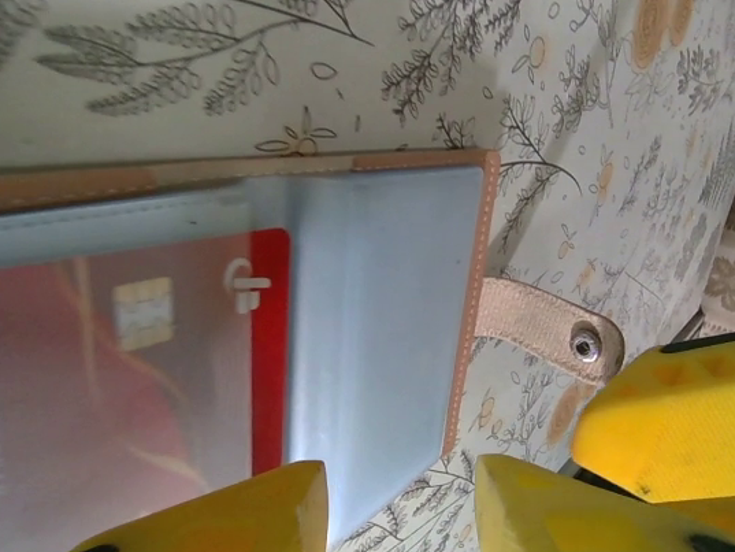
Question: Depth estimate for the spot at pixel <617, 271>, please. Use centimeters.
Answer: Close to 29.4 centimeters.

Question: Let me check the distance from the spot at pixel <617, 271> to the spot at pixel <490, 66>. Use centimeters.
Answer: About 19.1 centimeters apart.

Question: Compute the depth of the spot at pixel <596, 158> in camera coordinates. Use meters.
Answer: The spot at pixel <596, 158> sits about 0.221 meters away.

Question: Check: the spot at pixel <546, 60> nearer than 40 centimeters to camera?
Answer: yes

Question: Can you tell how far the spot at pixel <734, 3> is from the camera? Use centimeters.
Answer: 30.3 centimeters or so.

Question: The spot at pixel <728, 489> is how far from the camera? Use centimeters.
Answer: Approximately 13.0 centimeters.

